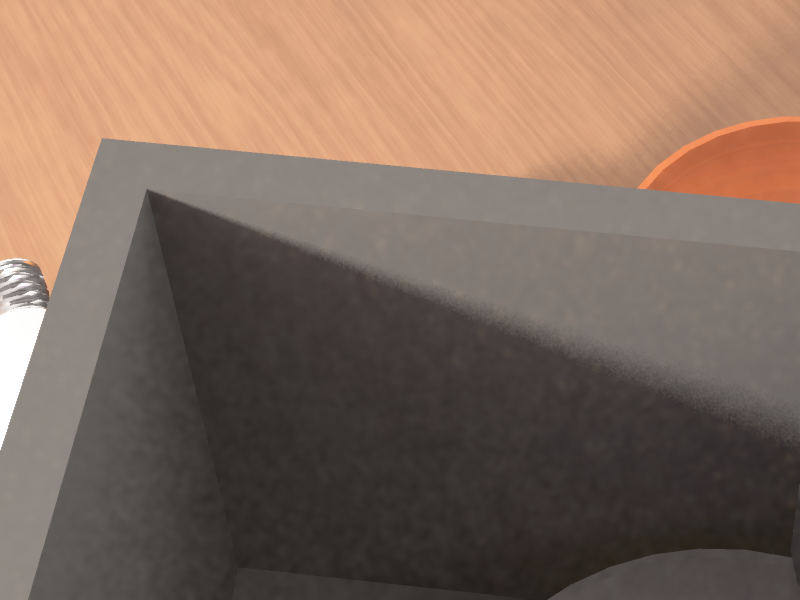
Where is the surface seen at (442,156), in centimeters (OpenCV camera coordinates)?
(2.0, -6.6, 55.7)

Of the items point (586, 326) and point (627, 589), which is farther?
point (627, 589)

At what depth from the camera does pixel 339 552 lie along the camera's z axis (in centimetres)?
41.9

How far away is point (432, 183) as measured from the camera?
0.865 feet

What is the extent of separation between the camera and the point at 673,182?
0.505 metres

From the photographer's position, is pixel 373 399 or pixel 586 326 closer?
pixel 586 326

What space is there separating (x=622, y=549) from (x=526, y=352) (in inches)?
4.79

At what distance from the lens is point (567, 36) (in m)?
0.603

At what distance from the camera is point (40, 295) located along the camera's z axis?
0.469m

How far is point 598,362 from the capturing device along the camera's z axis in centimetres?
30.0

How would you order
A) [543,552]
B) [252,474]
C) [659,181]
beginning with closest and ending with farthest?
1. [252,474]
2. [543,552]
3. [659,181]

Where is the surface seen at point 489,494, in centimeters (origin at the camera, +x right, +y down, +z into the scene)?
(2.7, 5.9, 36.8)

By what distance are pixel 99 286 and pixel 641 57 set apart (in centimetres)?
41.0

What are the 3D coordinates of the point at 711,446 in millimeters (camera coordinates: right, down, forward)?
(85, 40, 329)

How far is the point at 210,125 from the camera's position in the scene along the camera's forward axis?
56.5 centimetres

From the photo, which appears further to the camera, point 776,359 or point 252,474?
point 252,474

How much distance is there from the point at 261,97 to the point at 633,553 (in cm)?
29.2

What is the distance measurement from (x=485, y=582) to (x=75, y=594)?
21.6 cm

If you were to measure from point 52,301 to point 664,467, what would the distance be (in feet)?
0.594

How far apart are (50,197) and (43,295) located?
0.276 feet

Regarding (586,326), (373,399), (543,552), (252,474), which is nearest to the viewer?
(586,326)

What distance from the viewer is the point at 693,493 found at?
0.353 m

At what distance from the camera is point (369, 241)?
26.8 cm
